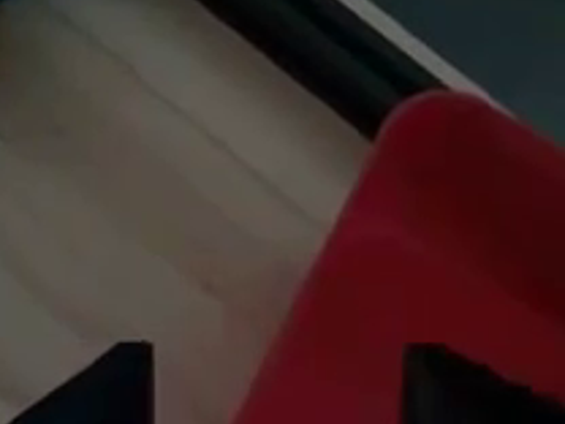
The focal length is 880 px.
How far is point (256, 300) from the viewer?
25.0cm

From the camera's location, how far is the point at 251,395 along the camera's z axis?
0.757 feet

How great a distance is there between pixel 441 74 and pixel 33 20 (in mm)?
125

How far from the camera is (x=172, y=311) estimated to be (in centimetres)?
24.3

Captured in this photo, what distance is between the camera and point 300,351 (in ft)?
0.804

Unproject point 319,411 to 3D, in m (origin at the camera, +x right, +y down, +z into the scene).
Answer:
(0.009, 0.054, 0.240)

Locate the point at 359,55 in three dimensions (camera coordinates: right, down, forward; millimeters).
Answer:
(22, -47, 268)

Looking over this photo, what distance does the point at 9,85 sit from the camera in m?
0.256

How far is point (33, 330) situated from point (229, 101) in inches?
3.60

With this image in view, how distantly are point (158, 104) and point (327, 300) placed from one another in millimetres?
77

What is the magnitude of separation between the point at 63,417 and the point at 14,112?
191 millimetres

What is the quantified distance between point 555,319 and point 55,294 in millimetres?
142

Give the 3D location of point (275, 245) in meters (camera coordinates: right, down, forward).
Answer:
(-0.003, 0.010, 0.257)

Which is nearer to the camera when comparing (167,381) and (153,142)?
(167,381)

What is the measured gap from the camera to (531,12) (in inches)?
57.03

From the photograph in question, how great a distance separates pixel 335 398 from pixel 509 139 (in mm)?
84

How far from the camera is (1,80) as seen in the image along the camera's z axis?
0.256 meters

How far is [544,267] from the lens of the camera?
0.245 metres

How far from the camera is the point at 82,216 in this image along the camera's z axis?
0.810 ft
